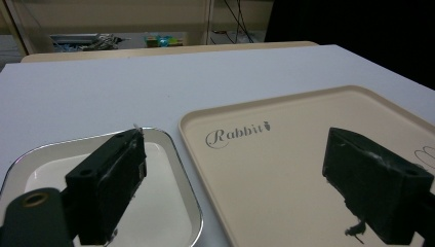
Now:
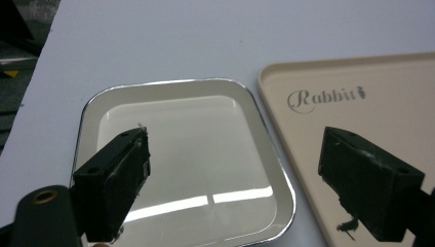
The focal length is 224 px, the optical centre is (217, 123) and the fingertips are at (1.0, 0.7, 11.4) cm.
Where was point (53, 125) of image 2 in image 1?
out of view
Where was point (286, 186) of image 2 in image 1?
[199, 217]
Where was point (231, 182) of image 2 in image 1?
[152, 216]
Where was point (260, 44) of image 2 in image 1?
[183, 97]
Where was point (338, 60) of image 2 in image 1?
[246, 102]
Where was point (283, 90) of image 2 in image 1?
[202, 131]
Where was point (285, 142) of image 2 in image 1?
[200, 174]
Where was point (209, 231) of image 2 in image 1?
out of view
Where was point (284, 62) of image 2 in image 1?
[202, 109]
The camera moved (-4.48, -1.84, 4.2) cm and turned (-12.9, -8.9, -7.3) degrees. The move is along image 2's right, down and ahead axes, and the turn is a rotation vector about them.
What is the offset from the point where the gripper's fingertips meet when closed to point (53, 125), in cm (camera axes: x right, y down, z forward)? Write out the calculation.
Match in image 1: out of view, so can't triangulate
Estimated depth: about 19.7 cm
Right of the camera: about -14.6 cm
Down from the camera: about 0.1 cm
From the fingertips = (right, down, depth) - fingertips = (-14.6, 0.1, 19.7) - (1.0, 0.7, 11.4) = (-15.6, -0.6, 8.3) cm
Between the fingers? no
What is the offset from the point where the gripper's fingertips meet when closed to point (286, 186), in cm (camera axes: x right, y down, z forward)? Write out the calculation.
Match in image 1: (199, 217)
Lens distortion: small
Without the rotation = (199, 217) rotated by (12.9, 8.9, 7.3) degrees = (226, 161)
Disparity in x = 226 - 286 = -60 px
Pixels from centre = 226 - 217 = 9 px
Depth = (focal length * move right - pixels from centre * move ahead) / disparity = (224 * (-4.48) - 9 * 4.2) / (-60) = (-1003.52 - 37.8) / (-60) = -1041.32 / (-60) = 17.4 cm
Right of the camera = (x - centre x) * depth / focal length = (286 - 217) * 17.4 / 224 = 5.4 cm
Down from the camera = (y - centre y) * depth / focal length = (186 - 123) * 17.4 / 224 = 4.9 cm
From the fingertips = (right, down, depth) - fingertips = (5.4, 4.9, 17.4) - (1.0, 0.7, 11.4) = (4.4, 4.2, 6.0) cm
Between the fingers? no
